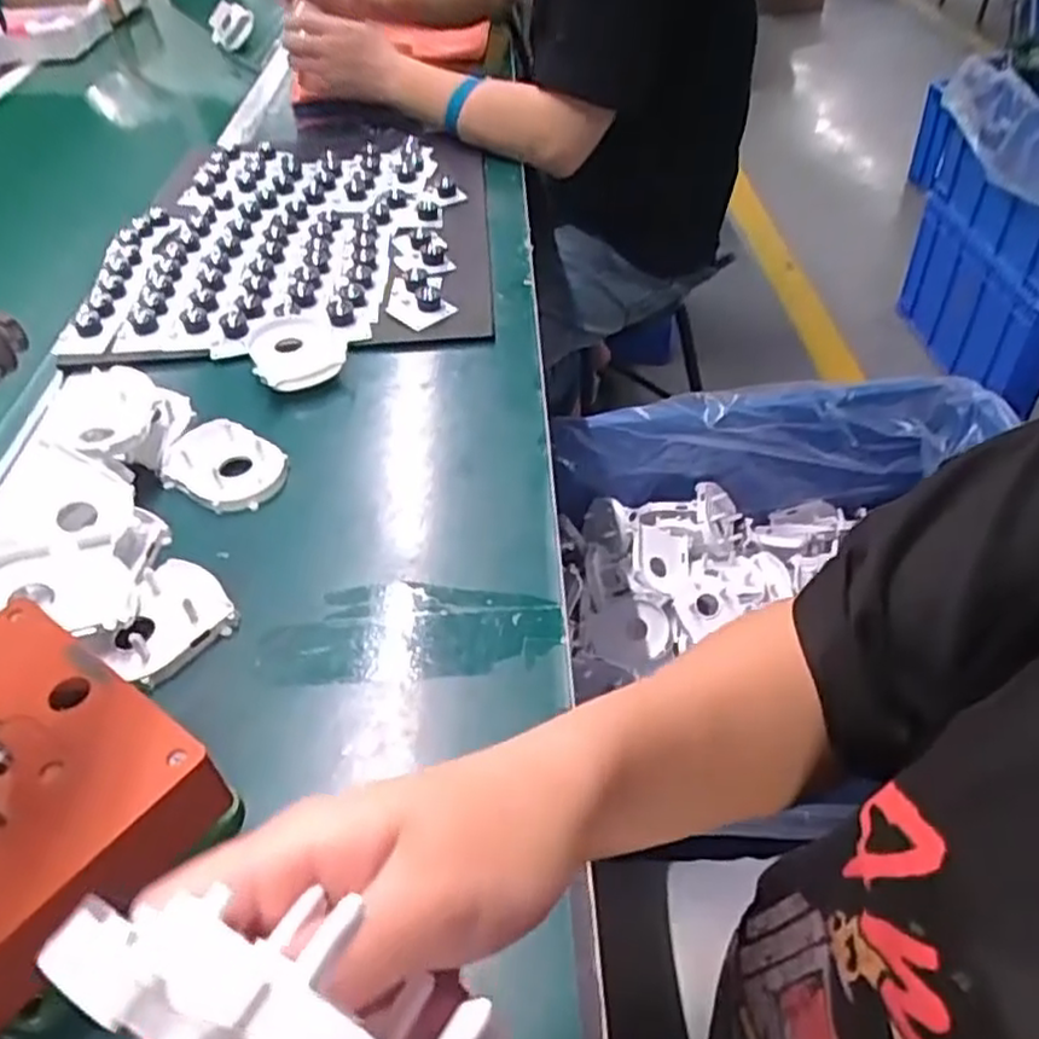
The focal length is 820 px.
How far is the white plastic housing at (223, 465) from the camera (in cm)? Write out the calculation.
Endpoints: (175, 441), (277, 493)
Physical size ≈ 8.0 cm
Size in pixels = sqrt((277 - 175)^2 + (493 - 441)^2) = 114 px
Distance = focal length * physical size / size in pixels = 820 * 8.0 / 114 = 57.5 cm
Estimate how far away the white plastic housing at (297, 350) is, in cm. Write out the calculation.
Endpoints: (248, 352), (347, 352)
Physical size ≈ 8.0 cm
Size in pixels = 347 - 248 = 99 px
Distance = focal length * physical size / size in pixels = 820 * 8.0 / 99 = 66.3 cm
